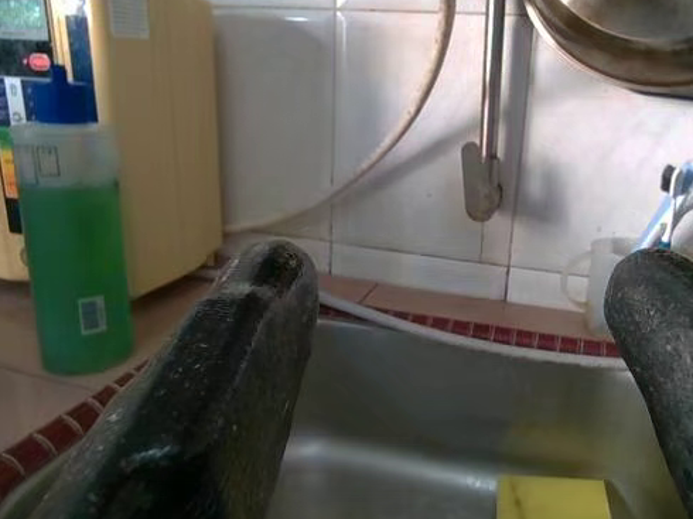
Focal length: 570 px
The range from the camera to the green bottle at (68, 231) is 14.7 in.
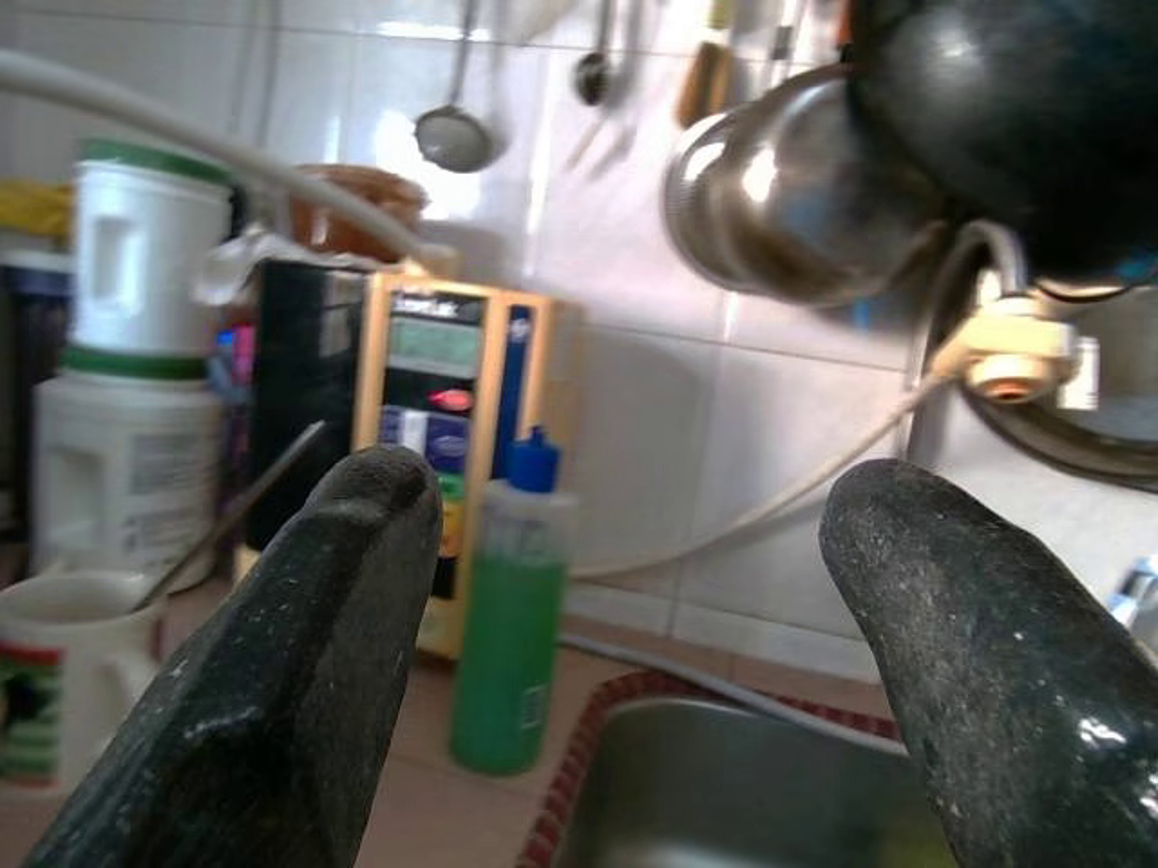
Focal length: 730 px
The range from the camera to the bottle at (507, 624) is 16.7 in.
